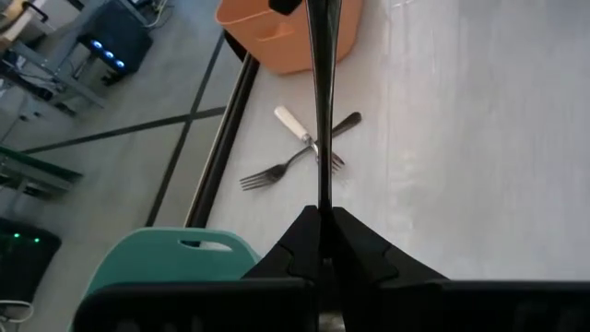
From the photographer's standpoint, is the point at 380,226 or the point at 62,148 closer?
the point at 380,226

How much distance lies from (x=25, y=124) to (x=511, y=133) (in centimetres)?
558.6

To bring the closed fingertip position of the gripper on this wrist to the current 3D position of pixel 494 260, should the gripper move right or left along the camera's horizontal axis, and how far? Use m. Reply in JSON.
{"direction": "right", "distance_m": 0.153}

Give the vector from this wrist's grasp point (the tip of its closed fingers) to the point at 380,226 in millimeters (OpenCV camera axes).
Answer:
(74, 39, 194)

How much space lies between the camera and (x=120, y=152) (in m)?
2.516

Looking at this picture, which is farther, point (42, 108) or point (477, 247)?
point (42, 108)

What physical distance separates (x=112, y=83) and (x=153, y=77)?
0.887 metres

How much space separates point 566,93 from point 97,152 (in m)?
3.247

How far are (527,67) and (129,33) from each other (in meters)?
3.843

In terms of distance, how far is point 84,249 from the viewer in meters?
2.096

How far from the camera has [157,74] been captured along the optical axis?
2.910 meters

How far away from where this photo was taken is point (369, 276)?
6.1 centimetres

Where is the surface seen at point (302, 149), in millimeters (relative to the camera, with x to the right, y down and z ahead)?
(7, -25, 391)

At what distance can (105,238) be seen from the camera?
2.015 meters

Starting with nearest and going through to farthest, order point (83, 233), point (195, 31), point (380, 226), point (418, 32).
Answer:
1. point (380, 226)
2. point (418, 32)
3. point (83, 233)
4. point (195, 31)

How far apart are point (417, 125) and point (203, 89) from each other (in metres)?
2.238

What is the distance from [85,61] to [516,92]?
14.093 feet

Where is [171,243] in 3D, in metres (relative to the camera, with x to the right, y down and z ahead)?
(-0.126, 0.074, 0.296)

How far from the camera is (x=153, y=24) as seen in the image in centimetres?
363.2

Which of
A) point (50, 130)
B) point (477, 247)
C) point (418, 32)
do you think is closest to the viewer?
point (477, 247)

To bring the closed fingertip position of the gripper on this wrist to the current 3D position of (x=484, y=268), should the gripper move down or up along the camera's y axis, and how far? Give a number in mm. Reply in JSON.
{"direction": "down", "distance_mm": 64}

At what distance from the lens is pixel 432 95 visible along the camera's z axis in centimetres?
34.0

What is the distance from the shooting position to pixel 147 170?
2.156 metres

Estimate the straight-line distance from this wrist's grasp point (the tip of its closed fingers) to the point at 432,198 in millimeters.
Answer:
219

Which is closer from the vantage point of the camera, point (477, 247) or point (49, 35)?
point (477, 247)

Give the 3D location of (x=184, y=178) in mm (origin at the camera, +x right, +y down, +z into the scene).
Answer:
(-715, 60, 1891)

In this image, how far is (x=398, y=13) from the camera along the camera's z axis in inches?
16.78
